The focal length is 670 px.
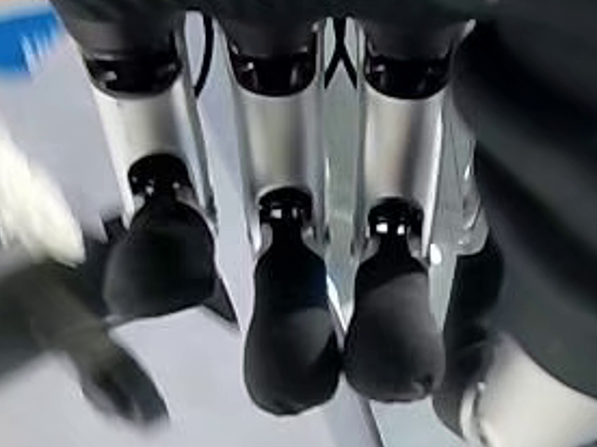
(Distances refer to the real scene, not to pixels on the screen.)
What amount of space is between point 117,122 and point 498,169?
0.082 m

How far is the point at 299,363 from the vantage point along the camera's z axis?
0.125 metres

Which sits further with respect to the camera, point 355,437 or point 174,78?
point 355,437

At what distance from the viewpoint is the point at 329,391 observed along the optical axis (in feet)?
0.419

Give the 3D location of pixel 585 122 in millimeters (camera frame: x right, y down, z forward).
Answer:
(26, -9, 61)

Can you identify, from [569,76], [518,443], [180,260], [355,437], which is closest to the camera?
[569,76]

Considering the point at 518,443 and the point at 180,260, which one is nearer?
the point at 518,443

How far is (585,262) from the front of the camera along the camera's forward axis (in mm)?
71

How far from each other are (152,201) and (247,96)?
29 mm

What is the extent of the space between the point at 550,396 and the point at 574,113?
0.049m

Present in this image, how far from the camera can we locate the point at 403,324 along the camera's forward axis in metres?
0.121

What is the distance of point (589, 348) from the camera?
7.9cm

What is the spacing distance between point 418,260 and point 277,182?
0.036 metres

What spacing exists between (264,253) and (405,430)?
614 mm

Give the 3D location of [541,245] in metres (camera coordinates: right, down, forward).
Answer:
(0.027, 0.002, 0.074)

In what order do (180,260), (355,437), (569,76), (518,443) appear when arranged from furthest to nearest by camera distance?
(355,437), (180,260), (518,443), (569,76)

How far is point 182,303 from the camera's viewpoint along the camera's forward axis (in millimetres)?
131

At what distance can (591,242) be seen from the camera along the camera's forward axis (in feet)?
0.223

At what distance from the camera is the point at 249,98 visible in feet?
0.460

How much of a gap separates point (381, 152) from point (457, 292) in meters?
0.031

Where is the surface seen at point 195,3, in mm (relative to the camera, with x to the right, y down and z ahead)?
(-12, -26, 86)

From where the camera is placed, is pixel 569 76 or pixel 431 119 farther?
pixel 431 119

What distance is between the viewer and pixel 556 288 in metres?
0.076
